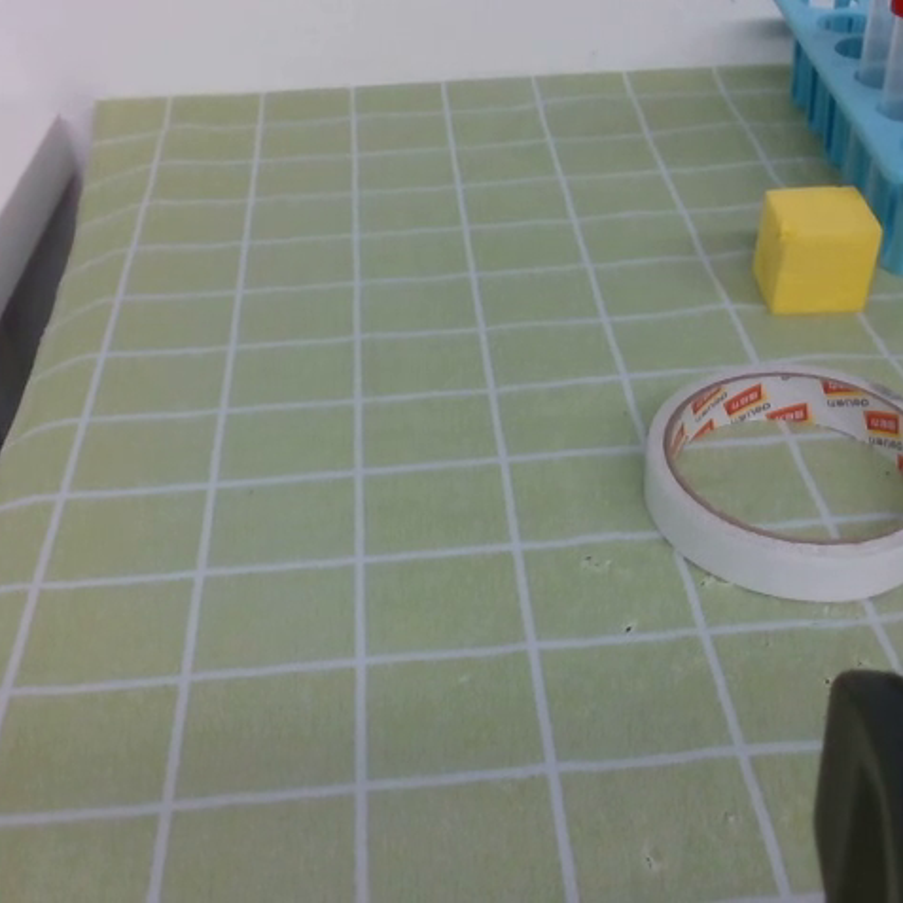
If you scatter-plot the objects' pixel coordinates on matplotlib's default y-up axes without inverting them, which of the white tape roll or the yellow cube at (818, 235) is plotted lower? The yellow cube
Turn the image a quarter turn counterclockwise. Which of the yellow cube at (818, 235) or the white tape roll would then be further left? The yellow cube
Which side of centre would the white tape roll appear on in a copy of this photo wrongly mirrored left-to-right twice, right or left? Right
